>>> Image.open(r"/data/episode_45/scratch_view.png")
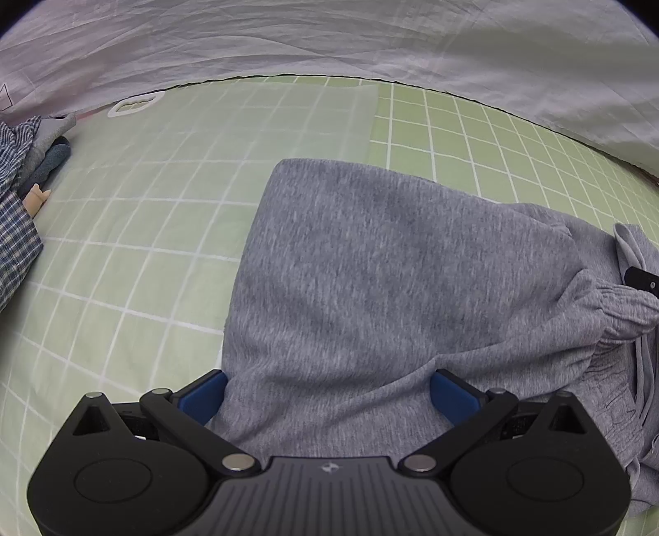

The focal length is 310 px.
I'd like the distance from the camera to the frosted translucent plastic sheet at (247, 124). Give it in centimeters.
about 25.1cm
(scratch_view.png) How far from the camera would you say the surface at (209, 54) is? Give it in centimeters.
about 29.5cm
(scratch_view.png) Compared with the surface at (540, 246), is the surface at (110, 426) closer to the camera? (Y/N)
Y
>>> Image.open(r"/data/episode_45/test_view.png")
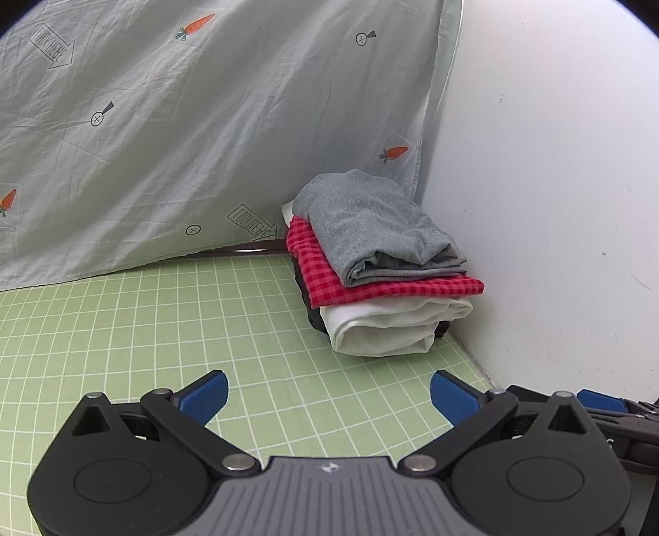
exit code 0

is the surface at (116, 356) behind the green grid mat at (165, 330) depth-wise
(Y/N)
N
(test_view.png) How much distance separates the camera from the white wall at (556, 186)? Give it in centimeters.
about 33.8cm
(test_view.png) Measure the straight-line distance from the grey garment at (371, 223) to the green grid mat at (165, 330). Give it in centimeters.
about 34.5cm
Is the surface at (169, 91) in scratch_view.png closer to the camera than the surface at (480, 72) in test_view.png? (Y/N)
Y
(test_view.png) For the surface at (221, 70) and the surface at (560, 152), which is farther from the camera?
the surface at (221, 70)
